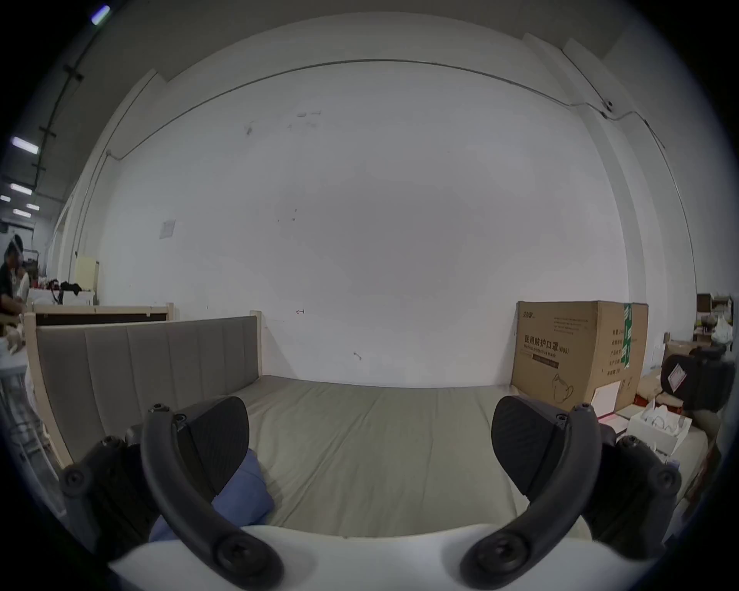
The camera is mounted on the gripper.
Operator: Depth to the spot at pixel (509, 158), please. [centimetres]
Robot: 112.3 cm
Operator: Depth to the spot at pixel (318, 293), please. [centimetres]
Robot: 118.4 cm
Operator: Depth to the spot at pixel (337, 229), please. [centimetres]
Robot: 119.1 cm
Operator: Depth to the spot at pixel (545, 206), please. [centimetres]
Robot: 109.2 cm
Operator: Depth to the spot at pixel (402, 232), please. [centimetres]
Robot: 116.7 cm
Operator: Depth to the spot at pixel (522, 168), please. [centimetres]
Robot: 111.2 cm
